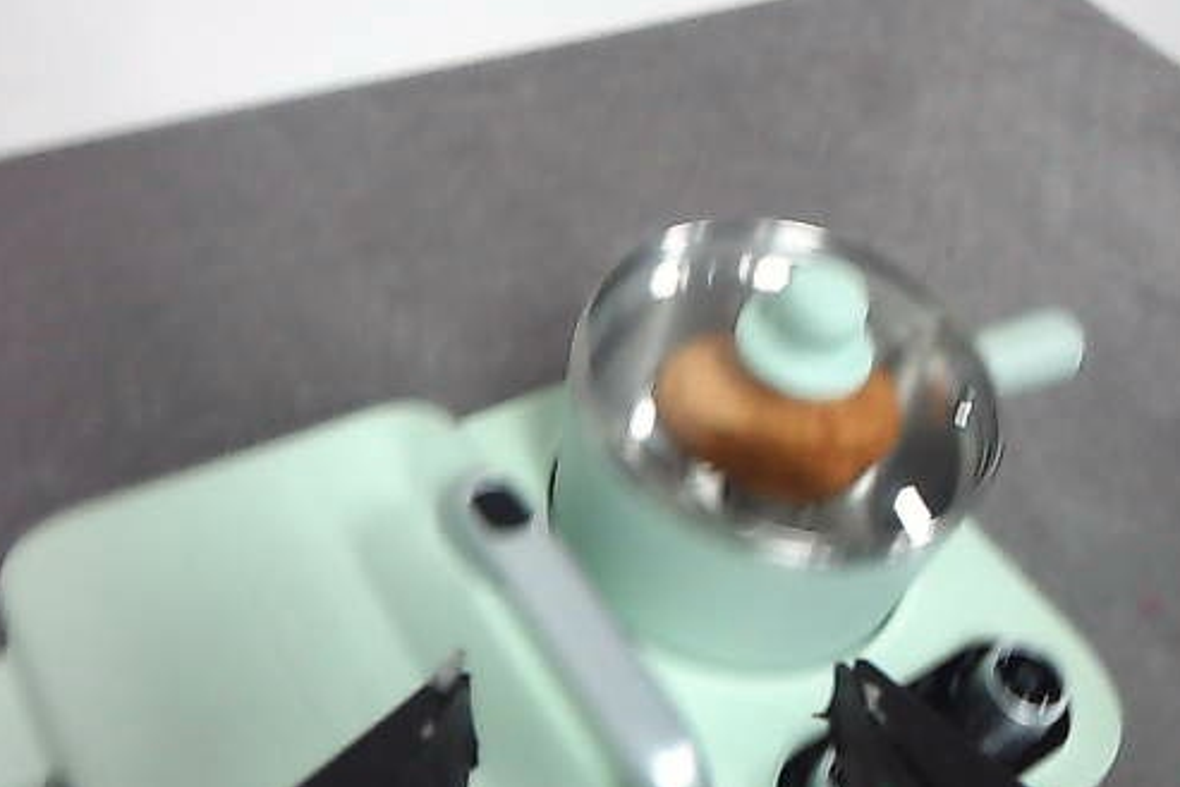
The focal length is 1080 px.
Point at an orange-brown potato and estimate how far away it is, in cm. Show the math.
Position in the image: (771, 417)
Endpoints: (655, 401), (894, 448)
Span in pixels = sqrt((894 - 655)**2 + (448 - 401)**2) = 244 px
Physical span ~ 9.4 cm
Distance = focal length * physical span / span in pixels = 1080 * 9.4 / 244 = 41.6 cm
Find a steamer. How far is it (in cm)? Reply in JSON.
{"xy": [712, 570], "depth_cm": 36.0}
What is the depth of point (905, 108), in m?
0.787
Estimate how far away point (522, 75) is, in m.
0.730
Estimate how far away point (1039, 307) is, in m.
0.672
